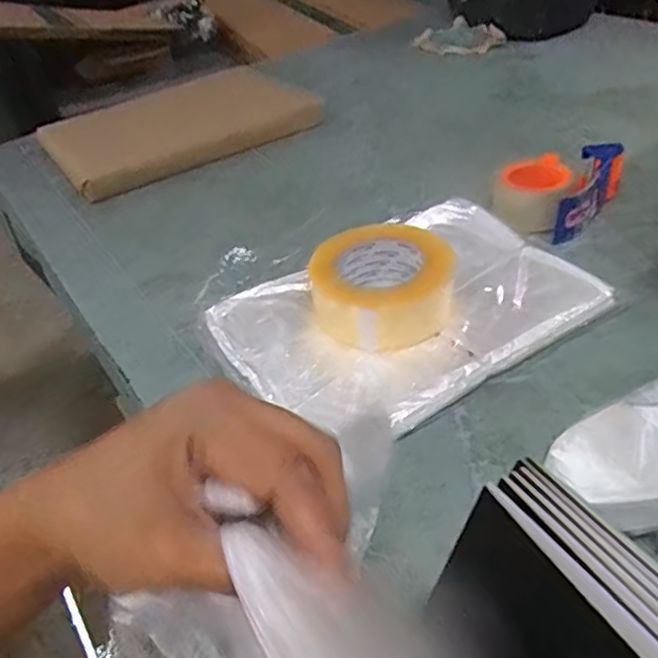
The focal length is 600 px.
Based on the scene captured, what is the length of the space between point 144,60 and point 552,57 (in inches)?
55.56

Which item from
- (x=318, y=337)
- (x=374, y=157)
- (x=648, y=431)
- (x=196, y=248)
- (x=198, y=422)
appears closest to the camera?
(x=198, y=422)

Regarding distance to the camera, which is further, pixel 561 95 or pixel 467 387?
pixel 561 95

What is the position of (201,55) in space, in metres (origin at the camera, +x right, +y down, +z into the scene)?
(-0.438, -0.935, 2.044)

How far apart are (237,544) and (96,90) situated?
87.84 inches

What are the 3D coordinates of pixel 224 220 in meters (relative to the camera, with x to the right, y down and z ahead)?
(-0.140, -0.146, 0.803)

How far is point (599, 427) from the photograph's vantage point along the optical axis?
1.385ft

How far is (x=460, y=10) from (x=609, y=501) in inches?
51.62

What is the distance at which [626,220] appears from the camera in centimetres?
70.6

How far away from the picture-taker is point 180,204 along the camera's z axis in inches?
34.86

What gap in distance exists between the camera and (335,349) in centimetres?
54.0

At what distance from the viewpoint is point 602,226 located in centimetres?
69.8

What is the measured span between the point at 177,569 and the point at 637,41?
134.4 cm

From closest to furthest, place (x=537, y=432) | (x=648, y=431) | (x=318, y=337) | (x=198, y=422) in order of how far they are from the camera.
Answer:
(x=198, y=422)
(x=648, y=431)
(x=537, y=432)
(x=318, y=337)

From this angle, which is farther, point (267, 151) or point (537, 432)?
point (267, 151)

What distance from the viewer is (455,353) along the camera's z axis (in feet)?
1.72

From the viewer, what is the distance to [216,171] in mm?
930

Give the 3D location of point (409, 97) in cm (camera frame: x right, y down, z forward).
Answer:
(14.1, -40.6, 104.7)

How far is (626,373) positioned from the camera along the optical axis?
1.687ft

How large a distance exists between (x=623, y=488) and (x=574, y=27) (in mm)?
1243

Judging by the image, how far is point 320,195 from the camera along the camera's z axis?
32.12 inches

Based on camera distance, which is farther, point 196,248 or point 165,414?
point 196,248
